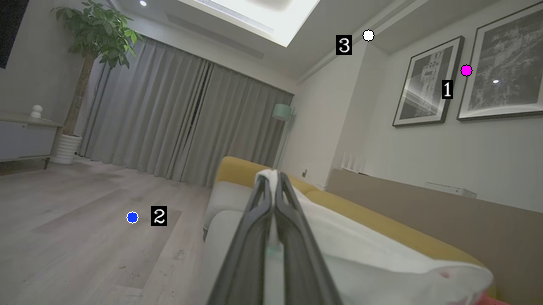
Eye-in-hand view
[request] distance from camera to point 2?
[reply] ~1.65 m.
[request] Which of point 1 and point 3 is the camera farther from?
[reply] Point 3.
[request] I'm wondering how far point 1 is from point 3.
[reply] ~1.01 m.
